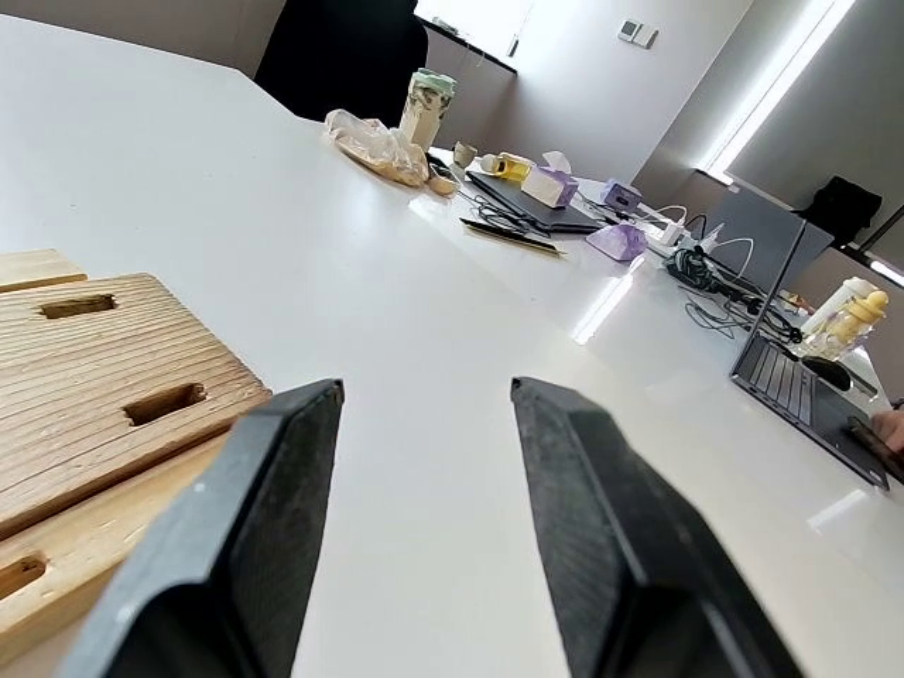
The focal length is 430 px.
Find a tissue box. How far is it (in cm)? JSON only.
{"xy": [554, 187], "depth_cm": 92.3}
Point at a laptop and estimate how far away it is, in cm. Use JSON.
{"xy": [767, 370], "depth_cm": 69.2}
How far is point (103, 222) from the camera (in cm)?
33.1
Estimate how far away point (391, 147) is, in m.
0.710
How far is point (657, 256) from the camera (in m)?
1.098
